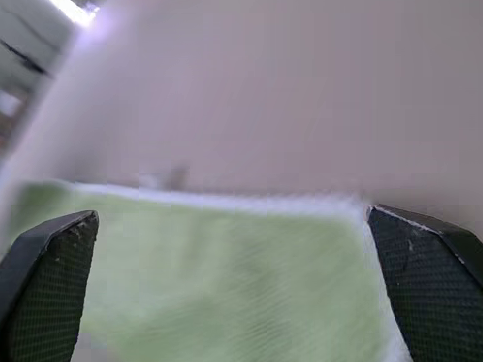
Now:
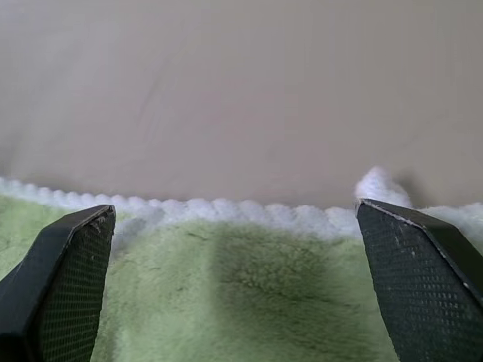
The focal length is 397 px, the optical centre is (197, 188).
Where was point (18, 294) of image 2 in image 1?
on the gripper
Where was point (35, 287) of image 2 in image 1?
on the gripper
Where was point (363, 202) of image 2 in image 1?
on the gripper
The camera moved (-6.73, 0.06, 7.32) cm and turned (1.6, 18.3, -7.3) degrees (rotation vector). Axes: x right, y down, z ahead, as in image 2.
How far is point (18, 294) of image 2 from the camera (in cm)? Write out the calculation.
Match in image 1: it moves with the camera, so can't triangulate
Depth ≈ 6.1 cm
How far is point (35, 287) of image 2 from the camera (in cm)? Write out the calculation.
Match in image 1: it moves with the camera, so can't triangulate
Depth ≈ 6.2 cm
